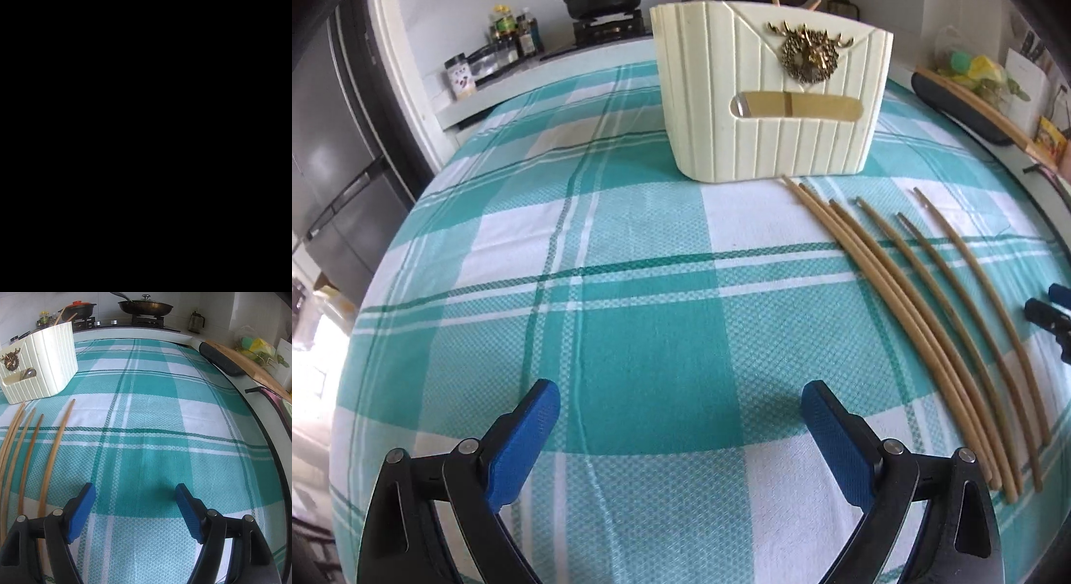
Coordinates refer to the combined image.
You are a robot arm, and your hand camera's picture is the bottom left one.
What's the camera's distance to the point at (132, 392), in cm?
Roughly 21.2 centimeters from the viewpoint.
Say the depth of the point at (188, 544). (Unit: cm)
Estimated at 8.9 centimeters.
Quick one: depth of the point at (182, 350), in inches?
The depth is 17.6 inches.
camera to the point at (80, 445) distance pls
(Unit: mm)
141 millimeters or so.
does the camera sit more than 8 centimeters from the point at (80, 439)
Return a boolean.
true
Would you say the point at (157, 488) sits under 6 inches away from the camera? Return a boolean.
true
